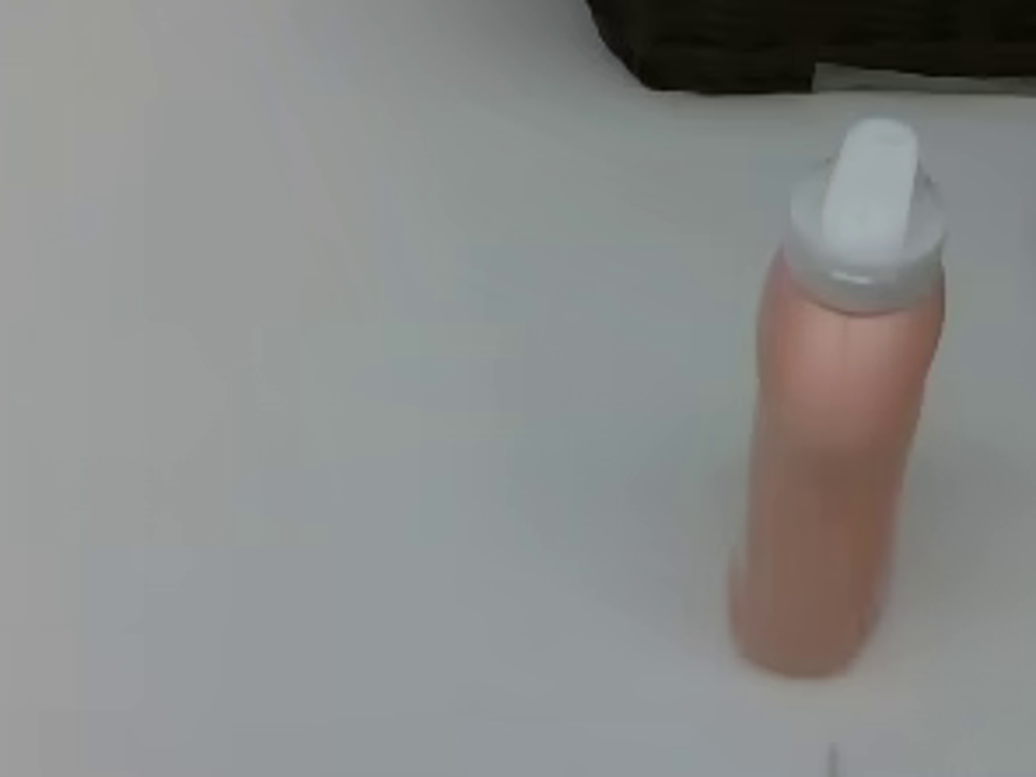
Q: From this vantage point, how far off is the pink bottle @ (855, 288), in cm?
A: 35.1 cm
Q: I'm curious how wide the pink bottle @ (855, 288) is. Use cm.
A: 2.9 cm
